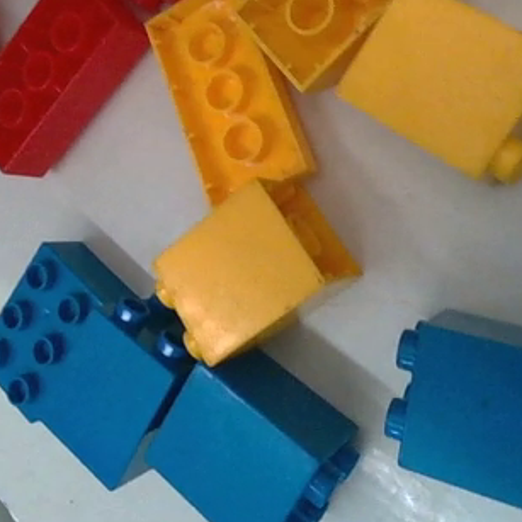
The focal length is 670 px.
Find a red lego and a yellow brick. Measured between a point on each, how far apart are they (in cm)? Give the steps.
Red lego: pixel (68, 56), depth ~ 20.9 cm
Yellow brick: pixel (442, 72), depth ~ 14.7 cm
Gap in the image plane ~ 9.8 cm
Depth gap = 20.9 - 14.7 = 6.2 cm
Total distance = sqrt(gap in the image plane**2 + depth gap**2) = sqrt(9.8**2 + 6.2**2) = 11.6 cm
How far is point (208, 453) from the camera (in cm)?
16.6
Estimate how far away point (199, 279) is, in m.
0.170
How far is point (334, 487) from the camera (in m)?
0.159
